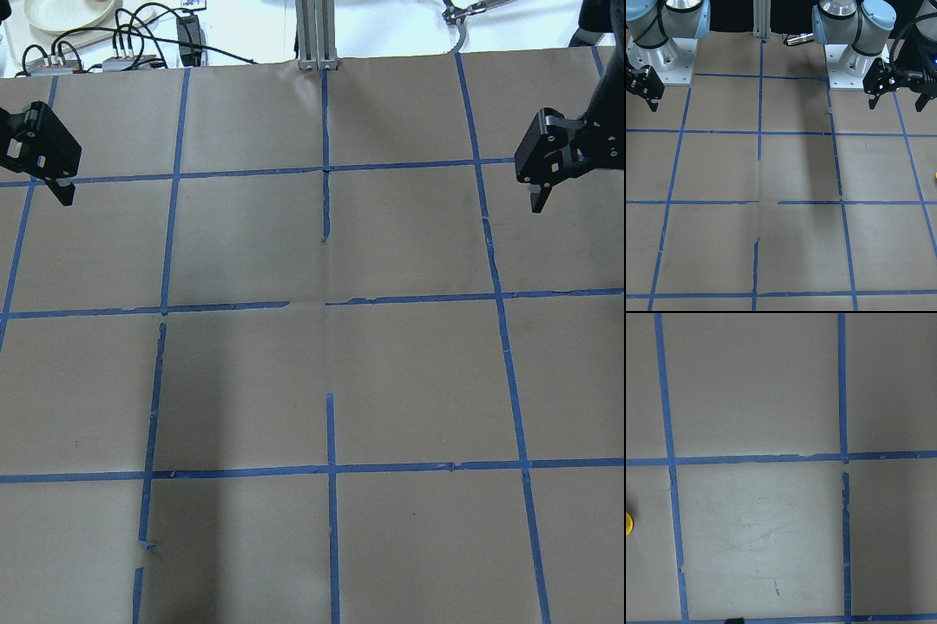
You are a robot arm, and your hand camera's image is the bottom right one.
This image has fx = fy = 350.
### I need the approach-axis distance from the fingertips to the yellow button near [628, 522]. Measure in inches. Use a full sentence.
The forward offset of the yellow button near [628, 522] from the gripper's fingertips along the approach axis is 13.1 inches.

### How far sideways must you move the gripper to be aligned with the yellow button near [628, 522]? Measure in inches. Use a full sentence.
Compared with the fingertips, the yellow button near [628, 522] sits off to the side by 11.4 inches to the left.

